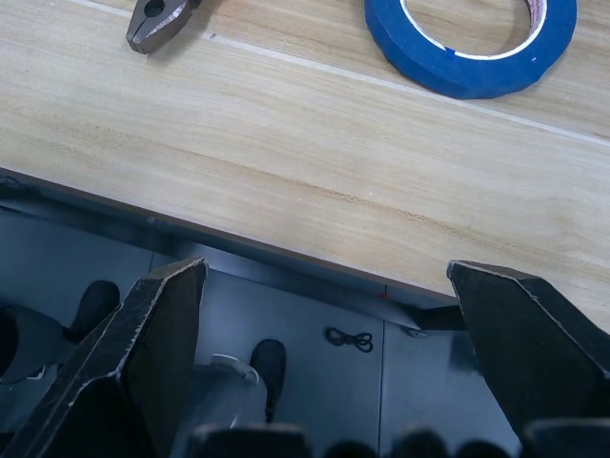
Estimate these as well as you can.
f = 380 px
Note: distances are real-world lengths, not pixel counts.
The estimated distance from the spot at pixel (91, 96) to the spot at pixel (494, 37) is 22.8 cm.
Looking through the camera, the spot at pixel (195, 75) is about 20.0 cm away.
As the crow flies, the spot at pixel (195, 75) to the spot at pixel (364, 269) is 13.5 cm.
